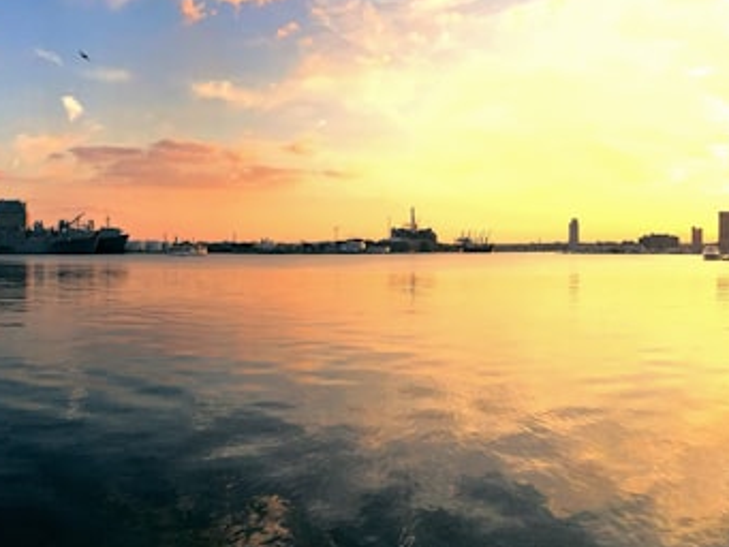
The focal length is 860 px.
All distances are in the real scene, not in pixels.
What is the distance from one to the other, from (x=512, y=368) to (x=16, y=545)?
711 inches

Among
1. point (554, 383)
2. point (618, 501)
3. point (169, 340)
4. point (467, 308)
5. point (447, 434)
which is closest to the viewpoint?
point (618, 501)

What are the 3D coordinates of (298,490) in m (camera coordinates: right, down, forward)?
(-1.00, 3.01, 12.02)

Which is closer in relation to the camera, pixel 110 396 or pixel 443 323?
pixel 110 396

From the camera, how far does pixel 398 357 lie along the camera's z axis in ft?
89.0

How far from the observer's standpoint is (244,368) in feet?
77.3

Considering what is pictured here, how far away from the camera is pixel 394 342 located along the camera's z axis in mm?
31469

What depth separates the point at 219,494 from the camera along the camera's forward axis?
11.5m

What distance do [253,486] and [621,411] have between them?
983 centimetres

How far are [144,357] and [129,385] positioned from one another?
5.14 meters

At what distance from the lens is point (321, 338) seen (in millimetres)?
32322

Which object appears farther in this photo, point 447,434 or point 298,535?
point 447,434

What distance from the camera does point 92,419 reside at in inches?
625

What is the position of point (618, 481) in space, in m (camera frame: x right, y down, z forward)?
(3.52, 3.03, 13.63)

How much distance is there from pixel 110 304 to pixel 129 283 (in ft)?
97.3

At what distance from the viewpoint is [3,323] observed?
34.9m

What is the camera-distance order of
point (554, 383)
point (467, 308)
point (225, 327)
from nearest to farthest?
point (554, 383)
point (225, 327)
point (467, 308)

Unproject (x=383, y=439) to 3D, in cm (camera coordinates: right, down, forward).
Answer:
(21, 292, 1554)

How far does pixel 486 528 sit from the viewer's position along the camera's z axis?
11081 millimetres

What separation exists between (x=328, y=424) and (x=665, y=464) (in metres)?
5.59

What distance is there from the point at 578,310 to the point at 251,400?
1353 inches

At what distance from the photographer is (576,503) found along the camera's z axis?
12.4 metres

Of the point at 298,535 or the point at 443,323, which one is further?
the point at 443,323
